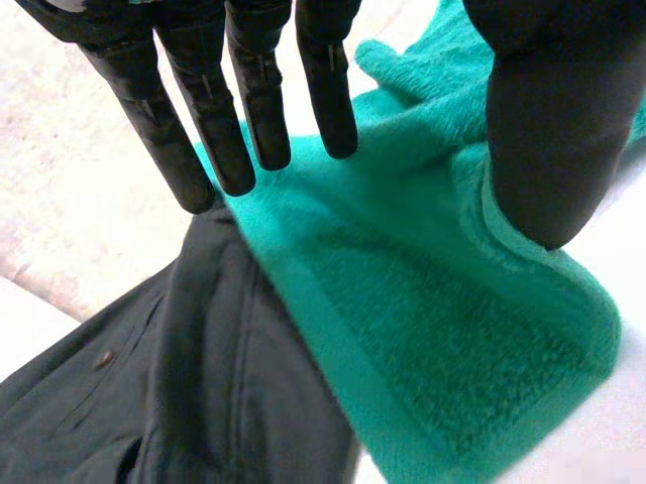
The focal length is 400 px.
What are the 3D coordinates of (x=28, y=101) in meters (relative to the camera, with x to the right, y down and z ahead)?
(-0.381, -0.186, 0.507)

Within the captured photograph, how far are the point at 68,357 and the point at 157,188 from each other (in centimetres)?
33.7

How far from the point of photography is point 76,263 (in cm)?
57.8

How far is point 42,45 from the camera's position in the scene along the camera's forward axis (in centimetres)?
49.6

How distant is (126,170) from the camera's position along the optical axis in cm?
56.8

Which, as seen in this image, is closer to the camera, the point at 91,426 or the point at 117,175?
the point at 91,426

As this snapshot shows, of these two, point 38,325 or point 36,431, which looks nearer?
point 36,431

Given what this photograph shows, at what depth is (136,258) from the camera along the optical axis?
1.988 feet

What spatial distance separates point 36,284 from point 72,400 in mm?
400

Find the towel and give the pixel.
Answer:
(444, 323)

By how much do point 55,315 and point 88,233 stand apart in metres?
0.127

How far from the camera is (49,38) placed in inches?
19.58

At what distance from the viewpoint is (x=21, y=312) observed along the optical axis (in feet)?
1.734

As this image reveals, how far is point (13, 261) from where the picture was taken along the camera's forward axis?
0.550 m

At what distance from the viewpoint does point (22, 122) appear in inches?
20.10

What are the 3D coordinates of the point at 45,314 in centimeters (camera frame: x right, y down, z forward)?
(-39.5, 9.8, 55.8)

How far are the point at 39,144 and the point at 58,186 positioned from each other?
57 millimetres
